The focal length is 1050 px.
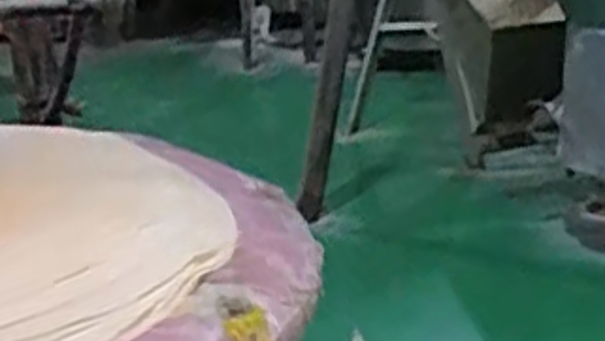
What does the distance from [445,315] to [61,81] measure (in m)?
0.852

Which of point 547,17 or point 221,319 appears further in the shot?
point 547,17

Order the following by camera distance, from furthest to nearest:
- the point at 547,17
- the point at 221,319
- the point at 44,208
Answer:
the point at 547,17
the point at 44,208
the point at 221,319

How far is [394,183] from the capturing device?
2.514 meters

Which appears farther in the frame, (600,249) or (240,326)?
(600,249)

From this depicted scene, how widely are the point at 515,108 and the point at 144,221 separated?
59.64 inches

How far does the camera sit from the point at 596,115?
2.119 m

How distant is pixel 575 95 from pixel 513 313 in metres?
0.465

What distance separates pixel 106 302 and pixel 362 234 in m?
1.399

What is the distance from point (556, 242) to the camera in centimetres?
216.1

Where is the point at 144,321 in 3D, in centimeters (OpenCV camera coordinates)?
(-13.6, 13.1, 91.9)

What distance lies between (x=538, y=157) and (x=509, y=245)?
0.431 meters

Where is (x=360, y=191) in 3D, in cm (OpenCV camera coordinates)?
(14.0, 5.0, 249.8)

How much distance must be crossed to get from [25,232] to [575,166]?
4.859 ft

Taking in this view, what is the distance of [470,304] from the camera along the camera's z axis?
2032 millimetres

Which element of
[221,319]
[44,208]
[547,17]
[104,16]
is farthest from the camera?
[547,17]

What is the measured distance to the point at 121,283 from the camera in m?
0.940

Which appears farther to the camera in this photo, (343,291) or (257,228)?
(343,291)

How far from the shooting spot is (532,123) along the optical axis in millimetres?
2438

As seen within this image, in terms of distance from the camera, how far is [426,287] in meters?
2.074

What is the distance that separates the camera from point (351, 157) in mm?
2651

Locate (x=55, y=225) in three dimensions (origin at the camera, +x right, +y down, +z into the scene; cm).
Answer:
(-23.8, 5.4, 104.5)

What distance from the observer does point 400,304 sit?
2.041m
